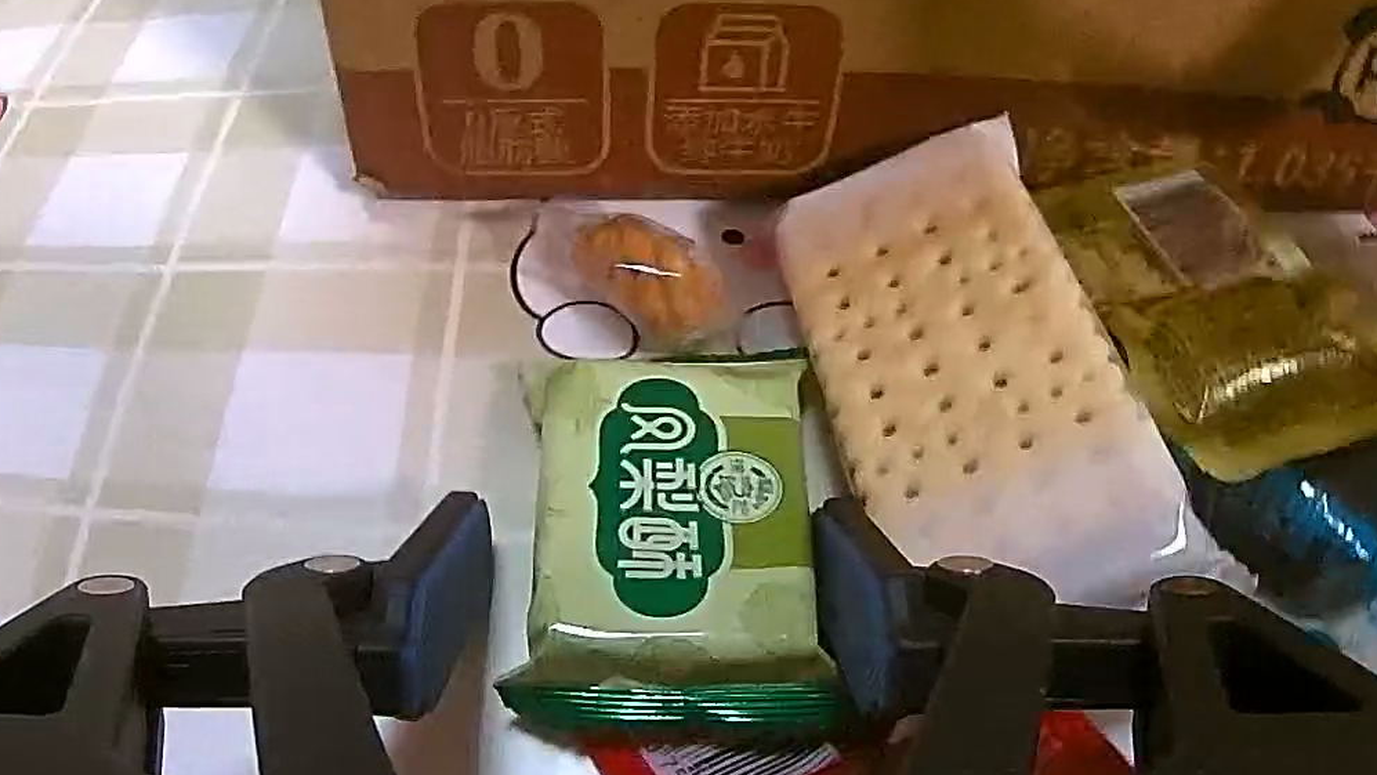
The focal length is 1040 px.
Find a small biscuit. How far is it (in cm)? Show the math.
Pixel: (990, 428)
Endpoints: (843, 461), (1106, 333)
Apparent size = √((1106 - 843)² + (461 - 333)²) = 292 px
Actual size ≈ 4.6 cm
Distance = focal length × actual size / apparent size = 1040 × 4.6 / 292 = 16.4 cm
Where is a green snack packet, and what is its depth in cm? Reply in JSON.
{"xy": [676, 591], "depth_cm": 13.6}
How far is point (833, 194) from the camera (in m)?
0.19
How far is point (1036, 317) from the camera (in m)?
0.16
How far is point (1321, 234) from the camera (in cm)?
21.9
